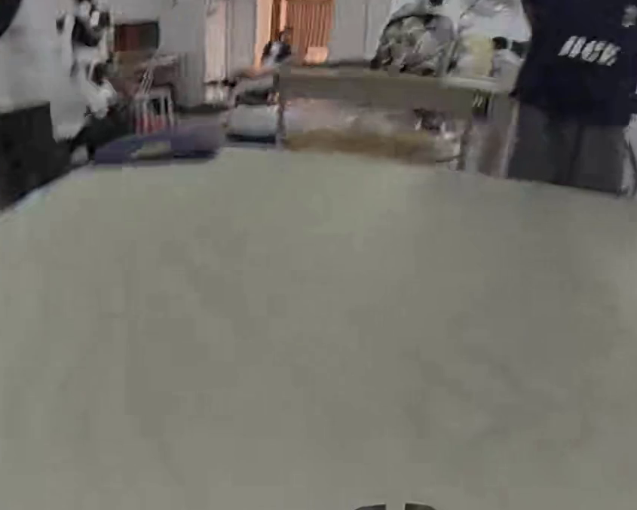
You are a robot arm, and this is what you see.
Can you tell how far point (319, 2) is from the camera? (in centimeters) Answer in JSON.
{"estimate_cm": 567.5}

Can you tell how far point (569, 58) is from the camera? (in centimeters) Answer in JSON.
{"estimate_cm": 99.0}

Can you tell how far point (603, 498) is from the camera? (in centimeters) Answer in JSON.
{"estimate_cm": 21.7}

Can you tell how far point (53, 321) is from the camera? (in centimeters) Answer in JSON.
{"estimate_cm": 37.4}

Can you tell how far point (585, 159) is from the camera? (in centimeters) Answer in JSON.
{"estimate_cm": 109.9}

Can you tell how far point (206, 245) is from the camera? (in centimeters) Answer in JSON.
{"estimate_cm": 51.8}

